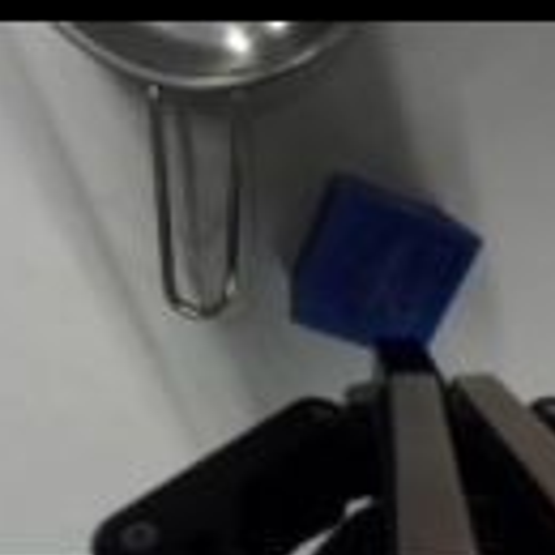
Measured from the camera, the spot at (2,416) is 0.271 m away.
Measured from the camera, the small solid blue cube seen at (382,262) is 0.194 m away.
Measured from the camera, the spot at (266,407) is 0.267 m away.
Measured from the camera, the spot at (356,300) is 0.197 m away.
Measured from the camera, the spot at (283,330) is 0.254 m away.
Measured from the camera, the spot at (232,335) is 0.255 m away.
